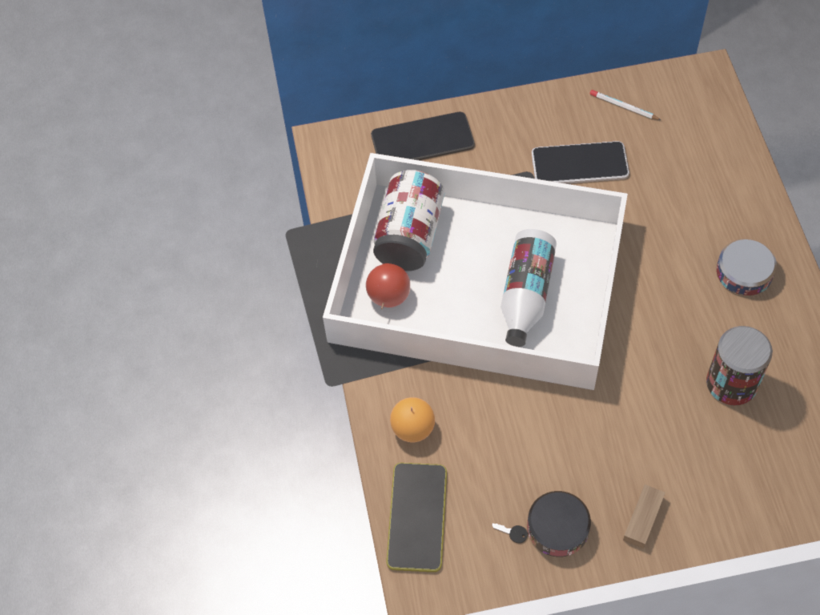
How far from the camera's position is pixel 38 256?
2.89m

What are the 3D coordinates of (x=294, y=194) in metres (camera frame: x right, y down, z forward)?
(-0.261, -0.254, 2.950)

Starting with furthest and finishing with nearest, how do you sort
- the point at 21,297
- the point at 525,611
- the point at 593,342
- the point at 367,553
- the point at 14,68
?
the point at 14,68 → the point at 21,297 → the point at 367,553 → the point at 593,342 → the point at 525,611

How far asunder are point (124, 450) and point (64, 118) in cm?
88.8

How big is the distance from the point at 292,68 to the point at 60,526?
3.382ft

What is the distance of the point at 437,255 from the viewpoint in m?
2.02

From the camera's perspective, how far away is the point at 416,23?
2.18 meters

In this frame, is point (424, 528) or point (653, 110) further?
point (653, 110)

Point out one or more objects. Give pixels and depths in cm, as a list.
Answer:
- phone [416,517]: 180.0 cm
- jar [408,219]: 194.9 cm

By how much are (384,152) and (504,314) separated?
37.1cm

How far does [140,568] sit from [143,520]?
3.79 inches

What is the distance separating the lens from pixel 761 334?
1.81 m

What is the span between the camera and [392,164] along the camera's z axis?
2.03 metres

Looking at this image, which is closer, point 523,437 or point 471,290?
point 523,437

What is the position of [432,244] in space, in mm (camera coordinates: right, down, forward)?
(33, -95, 1982)

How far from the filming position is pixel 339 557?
8.262 ft

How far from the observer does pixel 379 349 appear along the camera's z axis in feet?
6.35

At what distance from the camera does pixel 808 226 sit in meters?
2.86
